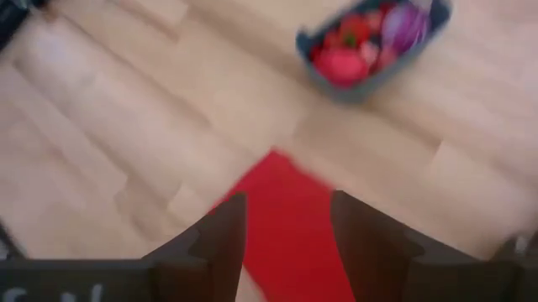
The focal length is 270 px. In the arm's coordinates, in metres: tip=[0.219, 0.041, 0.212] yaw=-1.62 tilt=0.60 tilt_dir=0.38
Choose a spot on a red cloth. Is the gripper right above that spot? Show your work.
Red cloth: at (292, 262)
Where the gripper would land: (328, 202)
Gap right in the image ≈ -0.042 m
Gap up in the image ≈ -0.068 m
Image right, in the arm's axes = (cos(yaw), sin(yaw)) = (cos(-1.62), sin(-1.62)) = (-0.049, -0.999)
Image up, in the arm's axes = (-sin(yaw), cos(yaw)) = (0.999, -0.049)
Move = gap right · image right + gap up · image up = -0.042 · (-0.049, -0.999) + (-0.068) · (0.999, -0.049) = (-0.066, 0.045) m
Goal = tip + move = (0.219, 0.041) + (-0.066, 0.045) = (0.153, 0.086) m
Distance to move = √((-0.066)² + 0.045²) = 0.080 m
Lined up (within 0.02 m)? 0.080 ≥ 0.02, so no
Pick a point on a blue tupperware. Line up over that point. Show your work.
Blue tupperware: at (351, 95)
Where the gripper would land: (328, 202)
Gap right in the image ≈ 0.032 m
Gap up in the image ≈ 0.121 m
Image right, in the arm's axes = (cos(yaw), sin(yaw)) = (cos(-1.62), sin(-1.62)) = (-0.049, -0.999)
Image up, in the arm's axes = (-sin(yaw), cos(yaw)) = (0.999, -0.049)
Move = gap right · image right + gap up · image up = 0.032 · (-0.049, -0.999) + 0.121 · (0.999, -0.049) = (0.119, -0.038) m
Goal = tip + move = (0.219, 0.041) + (0.119, -0.038) = (0.338, 0.003) m
Distance to move = √(0.119² + (-0.038)²) = 0.125 m
Lined up already (within 0.02 m)? 0.125 ≥ 0.02, so no
